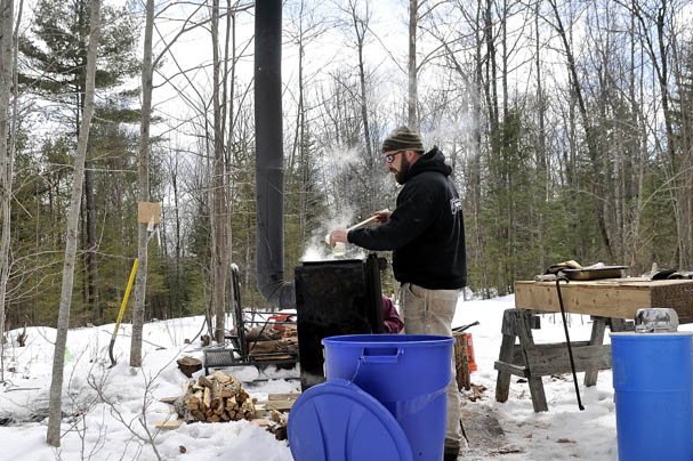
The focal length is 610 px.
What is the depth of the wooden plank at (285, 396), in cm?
514.1
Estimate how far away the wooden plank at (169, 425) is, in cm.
420.1
